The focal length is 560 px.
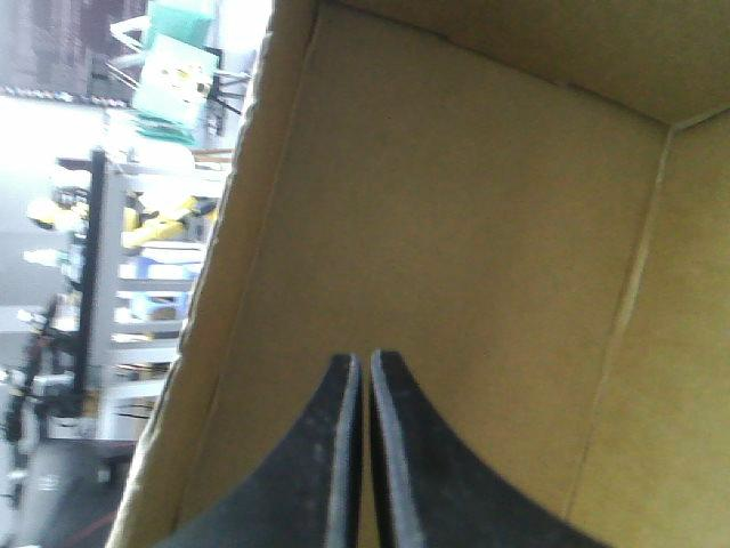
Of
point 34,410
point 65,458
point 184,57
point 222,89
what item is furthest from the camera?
point 222,89

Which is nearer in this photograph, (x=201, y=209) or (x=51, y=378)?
(x=51, y=378)

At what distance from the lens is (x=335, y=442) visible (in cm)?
8.2

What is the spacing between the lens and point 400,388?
0.321ft

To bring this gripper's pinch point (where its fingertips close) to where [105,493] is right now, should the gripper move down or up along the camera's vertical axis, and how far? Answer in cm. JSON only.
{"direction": "down", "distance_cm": 58.1}

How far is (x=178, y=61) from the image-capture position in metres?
2.987

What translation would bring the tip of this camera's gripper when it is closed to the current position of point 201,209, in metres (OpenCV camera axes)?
(-0.907, -0.240, 3.094)

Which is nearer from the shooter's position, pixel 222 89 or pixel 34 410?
pixel 34 410

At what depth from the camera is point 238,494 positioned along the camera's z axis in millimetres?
69

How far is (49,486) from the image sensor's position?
139.4 cm

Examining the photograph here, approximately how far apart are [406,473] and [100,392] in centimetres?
210.9

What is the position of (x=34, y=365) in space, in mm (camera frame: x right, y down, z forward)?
(-1087, 400, 1904)

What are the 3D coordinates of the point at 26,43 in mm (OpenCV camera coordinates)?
(-2387, -1448, 4078)

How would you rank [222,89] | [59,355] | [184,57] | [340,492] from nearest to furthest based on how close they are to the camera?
[340,492], [59,355], [184,57], [222,89]

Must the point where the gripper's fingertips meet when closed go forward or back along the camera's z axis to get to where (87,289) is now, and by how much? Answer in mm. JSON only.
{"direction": "forward", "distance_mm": 1636}

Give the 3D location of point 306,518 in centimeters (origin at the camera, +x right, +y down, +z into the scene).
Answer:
(-0.6, 3.0, 6.3)

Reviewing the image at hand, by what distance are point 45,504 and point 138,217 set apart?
2285 mm

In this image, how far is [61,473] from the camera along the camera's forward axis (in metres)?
1.460

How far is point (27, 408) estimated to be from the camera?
1832mm

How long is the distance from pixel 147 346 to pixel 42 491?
2.043 feet

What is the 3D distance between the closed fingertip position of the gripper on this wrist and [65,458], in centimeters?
170.2

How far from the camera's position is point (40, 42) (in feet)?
13.388

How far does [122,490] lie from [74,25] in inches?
144.85

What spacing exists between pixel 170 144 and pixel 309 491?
362.6 centimetres

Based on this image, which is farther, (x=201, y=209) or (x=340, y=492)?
(x=201, y=209)

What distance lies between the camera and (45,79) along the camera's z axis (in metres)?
4.196
